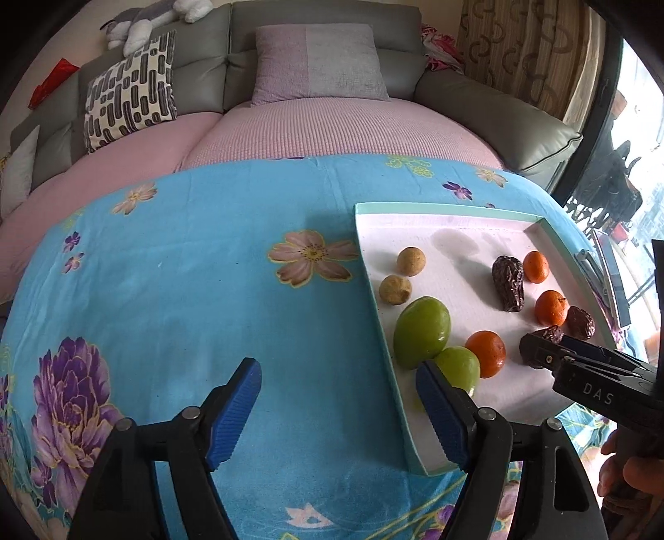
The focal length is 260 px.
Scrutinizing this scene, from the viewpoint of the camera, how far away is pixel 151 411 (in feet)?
0.45

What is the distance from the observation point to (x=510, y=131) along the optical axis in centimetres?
43.8

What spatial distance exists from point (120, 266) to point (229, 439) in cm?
26.5

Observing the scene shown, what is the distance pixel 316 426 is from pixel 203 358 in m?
0.10

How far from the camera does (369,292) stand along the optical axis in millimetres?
186

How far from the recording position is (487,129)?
1.620 feet

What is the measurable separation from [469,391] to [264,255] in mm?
203

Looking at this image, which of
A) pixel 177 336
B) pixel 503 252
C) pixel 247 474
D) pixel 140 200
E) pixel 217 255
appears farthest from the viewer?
pixel 140 200

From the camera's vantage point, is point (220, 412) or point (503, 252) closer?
point (220, 412)

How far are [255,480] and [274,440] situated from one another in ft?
0.10

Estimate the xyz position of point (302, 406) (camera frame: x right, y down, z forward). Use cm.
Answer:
(-2.3, 7.5, 15.6)

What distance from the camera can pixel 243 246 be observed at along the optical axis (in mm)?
237

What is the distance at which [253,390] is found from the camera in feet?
0.33

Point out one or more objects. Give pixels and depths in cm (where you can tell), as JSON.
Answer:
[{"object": "tray", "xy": [386, 331]}, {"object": "blue cloth", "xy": [186, 290], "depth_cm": 20.3}, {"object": "green fruits", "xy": [421, 332], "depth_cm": 15.6}]

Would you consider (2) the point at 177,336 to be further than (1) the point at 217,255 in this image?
No

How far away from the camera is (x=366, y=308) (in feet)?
0.67

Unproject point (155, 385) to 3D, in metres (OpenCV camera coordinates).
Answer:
(-0.138, 0.071, 0.150)

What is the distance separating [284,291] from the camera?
0.686 feet
